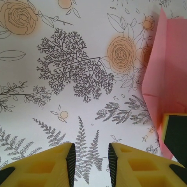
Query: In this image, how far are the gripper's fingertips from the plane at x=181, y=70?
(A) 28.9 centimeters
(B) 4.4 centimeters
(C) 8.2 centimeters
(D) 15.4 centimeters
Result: D
